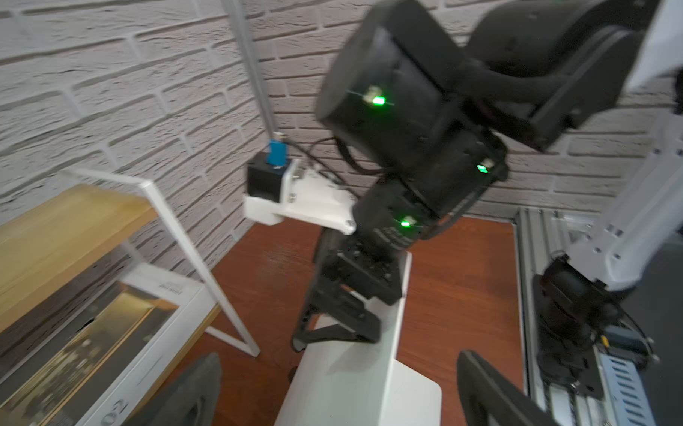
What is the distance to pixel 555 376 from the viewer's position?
0.379 metres

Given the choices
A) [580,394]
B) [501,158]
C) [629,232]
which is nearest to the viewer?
[501,158]

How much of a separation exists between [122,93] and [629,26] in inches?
26.30

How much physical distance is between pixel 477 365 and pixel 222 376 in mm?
523

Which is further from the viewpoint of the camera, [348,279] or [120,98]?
[120,98]

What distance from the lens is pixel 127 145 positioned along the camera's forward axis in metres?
0.494

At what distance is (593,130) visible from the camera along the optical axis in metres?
0.504

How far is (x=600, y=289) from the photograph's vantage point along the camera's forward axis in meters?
0.333

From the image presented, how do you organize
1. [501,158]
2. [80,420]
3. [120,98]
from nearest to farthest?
1. [501,158]
2. [80,420]
3. [120,98]

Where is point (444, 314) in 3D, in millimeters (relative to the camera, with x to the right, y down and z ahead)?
(198, 183, 485)

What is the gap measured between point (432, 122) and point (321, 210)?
0.337ft

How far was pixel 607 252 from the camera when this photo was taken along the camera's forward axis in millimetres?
321

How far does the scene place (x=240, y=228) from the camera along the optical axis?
2.504 feet

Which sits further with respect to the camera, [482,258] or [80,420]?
[482,258]

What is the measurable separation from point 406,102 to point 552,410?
0.481 metres

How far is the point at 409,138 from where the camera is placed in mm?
128

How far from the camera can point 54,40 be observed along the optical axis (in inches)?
15.48

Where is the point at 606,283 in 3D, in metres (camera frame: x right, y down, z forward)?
(0.344, 0.085, 0.327)

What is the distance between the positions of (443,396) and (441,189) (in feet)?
1.228

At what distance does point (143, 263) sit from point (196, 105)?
0.368 m

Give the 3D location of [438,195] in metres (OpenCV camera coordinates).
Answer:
(0.062, -0.010, 0.161)

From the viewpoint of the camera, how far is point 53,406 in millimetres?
268

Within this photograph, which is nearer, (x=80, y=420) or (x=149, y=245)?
(x=80, y=420)
